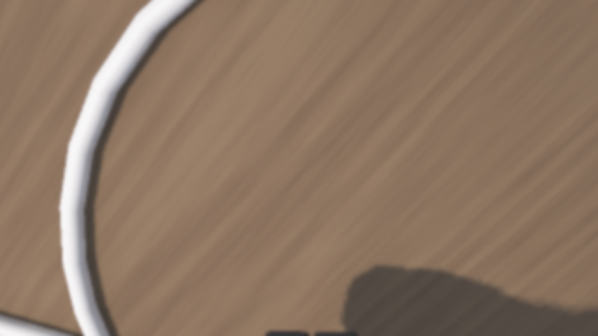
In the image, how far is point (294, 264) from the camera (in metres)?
0.152

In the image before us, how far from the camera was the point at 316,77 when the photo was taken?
136 millimetres

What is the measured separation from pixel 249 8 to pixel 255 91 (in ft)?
0.066

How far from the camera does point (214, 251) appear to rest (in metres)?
0.155

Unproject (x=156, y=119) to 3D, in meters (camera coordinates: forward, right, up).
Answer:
(0.147, -0.038, 0.013)

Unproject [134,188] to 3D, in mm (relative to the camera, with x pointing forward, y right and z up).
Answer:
(153, -46, -6)

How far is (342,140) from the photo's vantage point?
140 millimetres

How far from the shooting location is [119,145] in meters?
0.151

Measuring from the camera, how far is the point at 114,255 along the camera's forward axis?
0.161m

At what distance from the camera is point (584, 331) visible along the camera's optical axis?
0.469ft

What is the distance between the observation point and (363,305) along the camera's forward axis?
0.498 feet

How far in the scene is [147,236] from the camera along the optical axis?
0.157m

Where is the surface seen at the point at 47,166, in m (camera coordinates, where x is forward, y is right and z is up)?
(0.156, -0.071, 0.000)
